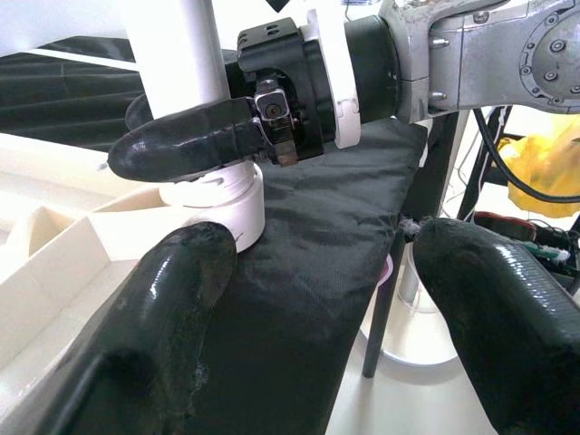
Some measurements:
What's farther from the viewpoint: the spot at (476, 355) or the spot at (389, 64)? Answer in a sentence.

It would be the spot at (389, 64).

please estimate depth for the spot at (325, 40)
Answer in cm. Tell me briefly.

Maybe 13.6 cm.

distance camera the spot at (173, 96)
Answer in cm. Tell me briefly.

13.7 cm, roughly.

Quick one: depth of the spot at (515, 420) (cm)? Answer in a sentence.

It's roughly 6.3 cm from the lens.

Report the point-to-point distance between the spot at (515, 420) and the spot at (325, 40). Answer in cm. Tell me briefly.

Just about 12.6 cm.

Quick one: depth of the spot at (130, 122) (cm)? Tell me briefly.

Looks like 17.1 cm.

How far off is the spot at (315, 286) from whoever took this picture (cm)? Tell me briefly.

Maybe 19.6 cm.

